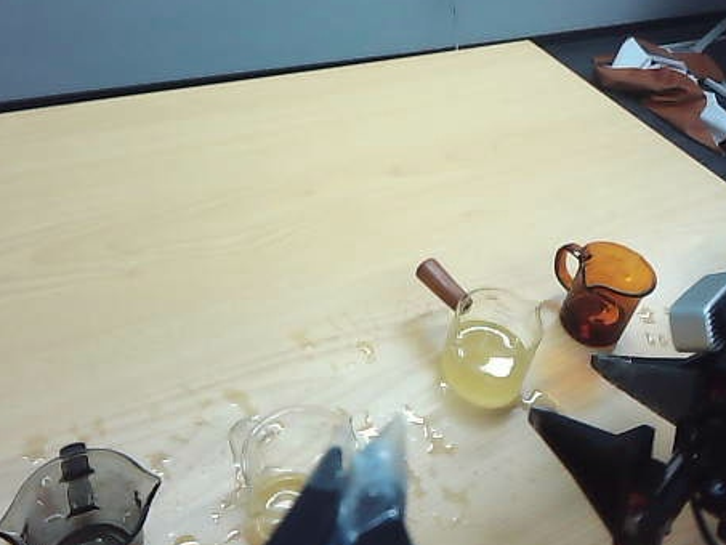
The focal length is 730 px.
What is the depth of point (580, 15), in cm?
285.6
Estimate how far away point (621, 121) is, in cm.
85.7
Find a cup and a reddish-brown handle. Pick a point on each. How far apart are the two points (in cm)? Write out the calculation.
Cup: pixel (616, 276), depth ≈ 53.9 cm
Reddish-brown handle: pixel (430, 271), depth ≈ 52.3 cm
Gap in the image plane ≈ 13.8 cm
Depth gap = 53.9 − 52.3 = 1.6 cm
Distance = √(gap in the image plane² + depth gap²) = √(13.8² + 1.6²) = 13.9 cm
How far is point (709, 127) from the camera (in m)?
2.473
